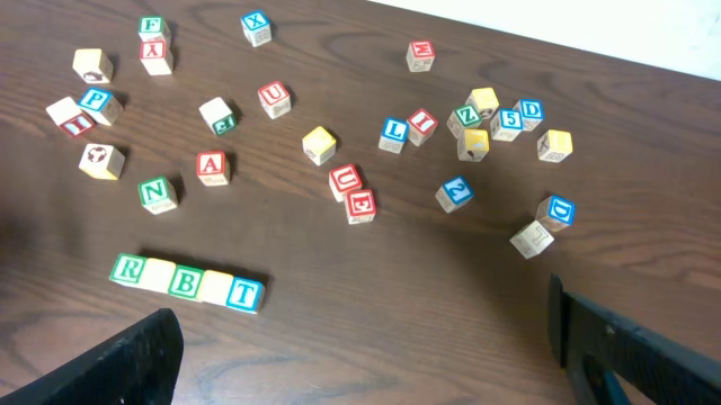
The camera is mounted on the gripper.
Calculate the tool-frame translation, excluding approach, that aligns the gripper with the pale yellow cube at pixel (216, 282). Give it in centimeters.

Left 14.5 cm, down 16.0 cm.

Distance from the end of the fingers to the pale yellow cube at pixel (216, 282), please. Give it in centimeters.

31.7 cm.

